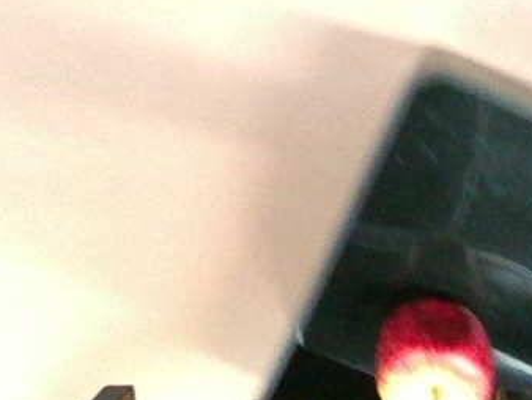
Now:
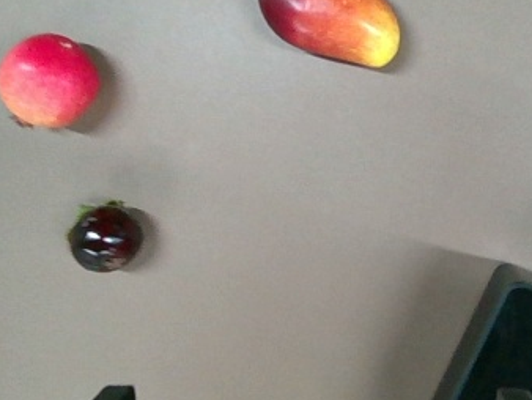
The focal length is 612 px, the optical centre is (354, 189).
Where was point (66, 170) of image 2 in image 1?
out of view
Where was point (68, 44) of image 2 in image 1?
out of view
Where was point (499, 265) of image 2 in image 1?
[425, 48]
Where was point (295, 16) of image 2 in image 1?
out of view
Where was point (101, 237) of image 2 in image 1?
out of view
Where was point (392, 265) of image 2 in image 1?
[261, 47]
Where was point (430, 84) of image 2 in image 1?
out of view
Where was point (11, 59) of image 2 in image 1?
out of view
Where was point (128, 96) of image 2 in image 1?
out of view
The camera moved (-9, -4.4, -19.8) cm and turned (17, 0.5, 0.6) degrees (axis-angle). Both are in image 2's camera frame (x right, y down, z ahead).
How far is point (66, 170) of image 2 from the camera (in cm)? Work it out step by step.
Same point in image 1: out of view, so can't triangulate
Depth by eye ≈ 57.2 cm
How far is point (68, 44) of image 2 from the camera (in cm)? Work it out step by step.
Same point in image 1: out of view, so can't triangulate
Depth by eye ≈ 51.3 cm
